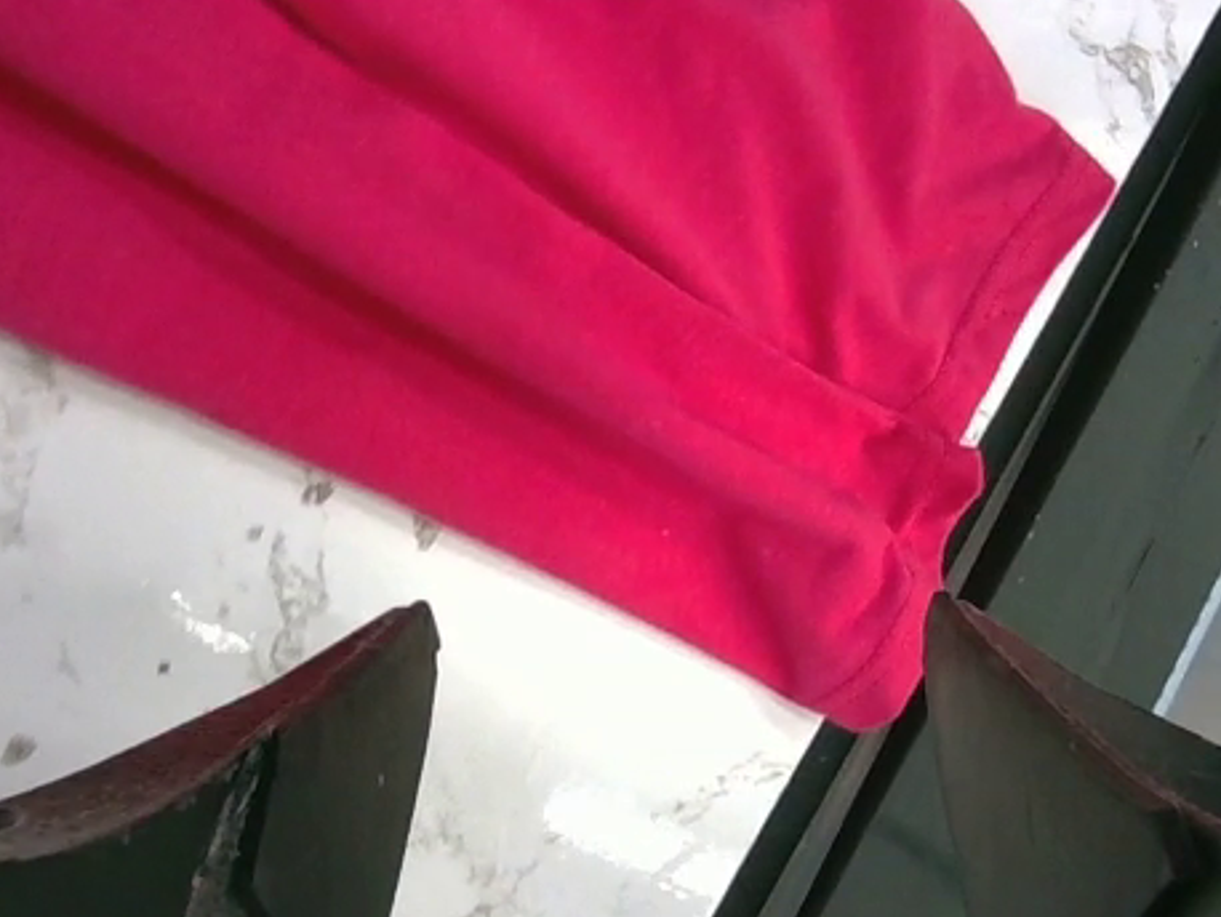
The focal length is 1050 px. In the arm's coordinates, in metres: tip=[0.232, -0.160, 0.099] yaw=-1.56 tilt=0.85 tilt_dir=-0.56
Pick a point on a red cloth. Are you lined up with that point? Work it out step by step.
Red cloth: at (593, 201)
Going straight down, the gripper lands at: (458, 516)
Offset right in the picture ≈ 0.028 m
Offset up in the picture ≈ 0.066 m
Picture right, in the arm's axes = (cos(yaw), sin(yaw)) = (cos(-1.56), sin(-1.56)) = (0.011, -1.000)
Picture up, in the arm's axes = (-sin(yaw), cos(yaw)) = (1.000, 0.011)
Move = offset right * picture right + offset up * picture up = 0.028 * (0.011, -1.000) + 0.066 * (1.000, 0.011) = (0.066, -0.027) m
Goal = tip + move = (0.232, -0.160) + (0.066, -0.027) = (0.298, -0.187) m
Length of the move = sqrt(0.066^2 + (-0.027)^2) = 0.071 m
Lined up (within 0.02 m)? 0.071 >= 0.02, so no
